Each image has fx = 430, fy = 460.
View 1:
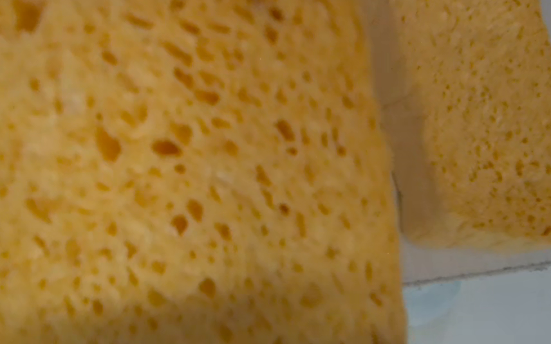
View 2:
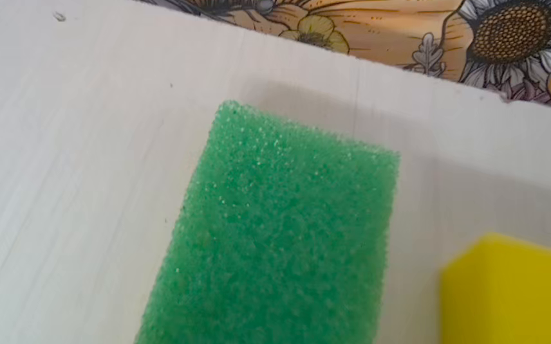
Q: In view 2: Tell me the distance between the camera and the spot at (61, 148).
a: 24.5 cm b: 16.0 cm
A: b: 16.0 cm
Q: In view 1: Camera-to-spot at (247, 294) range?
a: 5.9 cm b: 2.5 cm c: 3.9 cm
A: a: 5.9 cm
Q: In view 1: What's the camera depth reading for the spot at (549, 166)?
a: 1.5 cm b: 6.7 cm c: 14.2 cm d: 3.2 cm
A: c: 14.2 cm
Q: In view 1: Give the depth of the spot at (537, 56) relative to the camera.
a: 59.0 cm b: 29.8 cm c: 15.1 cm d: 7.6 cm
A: c: 15.1 cm
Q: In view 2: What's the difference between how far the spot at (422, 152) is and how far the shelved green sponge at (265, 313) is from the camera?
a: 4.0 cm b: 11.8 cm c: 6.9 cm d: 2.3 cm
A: c: 6.9 cm
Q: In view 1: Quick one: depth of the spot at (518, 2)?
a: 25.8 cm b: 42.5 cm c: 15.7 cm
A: c: 15.7 cm
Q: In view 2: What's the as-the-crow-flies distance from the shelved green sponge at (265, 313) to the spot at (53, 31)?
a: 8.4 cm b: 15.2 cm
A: b: 15.2 cm
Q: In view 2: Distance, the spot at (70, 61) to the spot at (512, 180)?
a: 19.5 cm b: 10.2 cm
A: a: 19.5 cm
